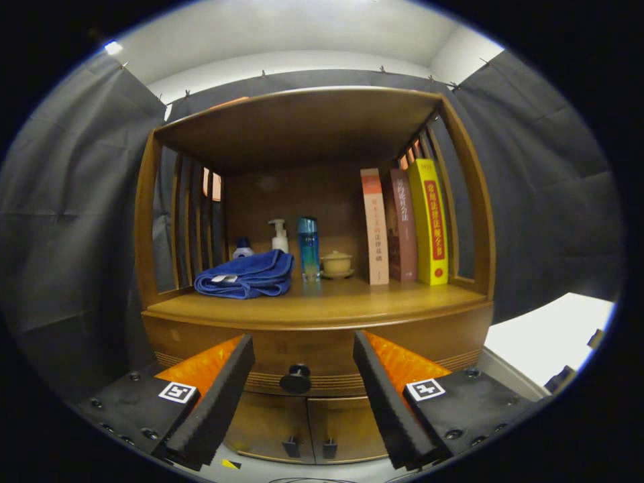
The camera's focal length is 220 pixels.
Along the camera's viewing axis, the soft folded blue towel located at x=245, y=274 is 41.1 cm out.
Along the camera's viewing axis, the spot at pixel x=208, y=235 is 55.3 cm out.
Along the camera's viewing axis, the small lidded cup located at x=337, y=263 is 56.3 cm out.
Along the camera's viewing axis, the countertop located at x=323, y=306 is 33.4 cm out.
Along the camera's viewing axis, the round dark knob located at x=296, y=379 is 22.0 cm out.
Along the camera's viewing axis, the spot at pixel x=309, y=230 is 58.3 cm out.
